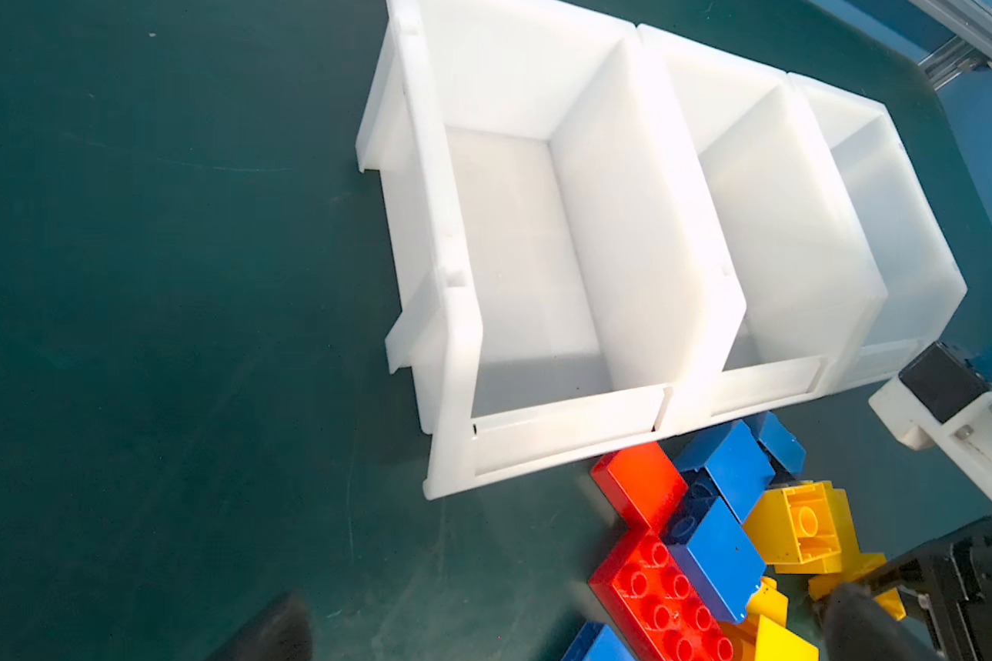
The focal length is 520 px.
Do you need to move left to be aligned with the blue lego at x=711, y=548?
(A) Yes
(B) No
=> (B) No
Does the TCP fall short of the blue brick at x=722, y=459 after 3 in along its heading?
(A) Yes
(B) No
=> (A) Yes
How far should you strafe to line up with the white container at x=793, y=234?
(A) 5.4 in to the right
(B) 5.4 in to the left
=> (A) 5.4 in to the right
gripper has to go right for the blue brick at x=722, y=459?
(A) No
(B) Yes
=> (B) Yes
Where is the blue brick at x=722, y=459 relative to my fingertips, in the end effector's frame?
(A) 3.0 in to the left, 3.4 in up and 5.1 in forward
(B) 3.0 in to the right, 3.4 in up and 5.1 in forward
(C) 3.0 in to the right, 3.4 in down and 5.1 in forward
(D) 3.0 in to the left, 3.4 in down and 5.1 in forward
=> (C) 3.0 in to the right, 3.4 in down and 5.1 in forward
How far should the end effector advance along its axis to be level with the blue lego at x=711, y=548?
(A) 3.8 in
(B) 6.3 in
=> (A) 3.8 in
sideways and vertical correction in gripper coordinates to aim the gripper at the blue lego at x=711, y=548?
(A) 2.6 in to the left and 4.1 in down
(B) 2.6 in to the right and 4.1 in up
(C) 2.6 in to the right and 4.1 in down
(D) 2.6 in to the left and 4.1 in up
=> (C) 2.6 in to the right and 4.1 in down
